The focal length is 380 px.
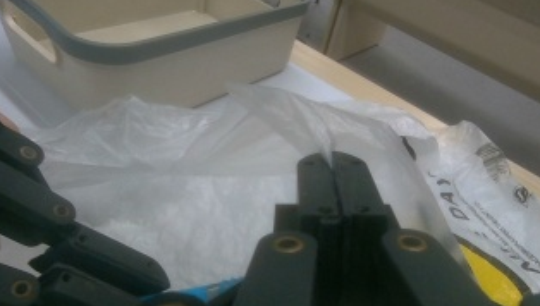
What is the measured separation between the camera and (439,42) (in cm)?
151.1

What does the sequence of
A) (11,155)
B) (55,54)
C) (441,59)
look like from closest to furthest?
(11,155), (55,54), (441,59)

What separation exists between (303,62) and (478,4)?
1.182 meters

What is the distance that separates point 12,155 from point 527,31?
158.7 cm

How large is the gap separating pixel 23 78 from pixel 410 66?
2.111 m

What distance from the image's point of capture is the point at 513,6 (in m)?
1.267

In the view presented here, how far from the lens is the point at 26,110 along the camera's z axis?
13.16 inches

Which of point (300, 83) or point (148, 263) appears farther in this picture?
point (300, 83)

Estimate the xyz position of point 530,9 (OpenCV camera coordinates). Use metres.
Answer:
(0.904, -0.499, 1.236)

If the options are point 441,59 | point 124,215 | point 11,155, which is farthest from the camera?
point 441,59

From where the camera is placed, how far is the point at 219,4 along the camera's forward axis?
0.518 metres

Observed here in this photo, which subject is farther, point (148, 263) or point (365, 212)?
point (148, 263)

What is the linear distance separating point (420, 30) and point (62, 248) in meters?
1.673

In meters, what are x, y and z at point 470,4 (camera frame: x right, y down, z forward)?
(0.755, -0.561, 1.360)

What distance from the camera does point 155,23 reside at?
48.7 cm

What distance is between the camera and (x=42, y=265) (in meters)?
0.134

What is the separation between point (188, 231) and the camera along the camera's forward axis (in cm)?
26.8

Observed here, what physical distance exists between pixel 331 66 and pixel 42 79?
1.144ft

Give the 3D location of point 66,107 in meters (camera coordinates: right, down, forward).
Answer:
(-0.180, -0.040, 0.344)

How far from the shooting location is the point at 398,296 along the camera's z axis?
6.2 centimetres

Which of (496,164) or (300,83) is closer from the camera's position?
(496,164)

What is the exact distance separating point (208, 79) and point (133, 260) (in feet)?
0.821

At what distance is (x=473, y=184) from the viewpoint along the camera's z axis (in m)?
0.293
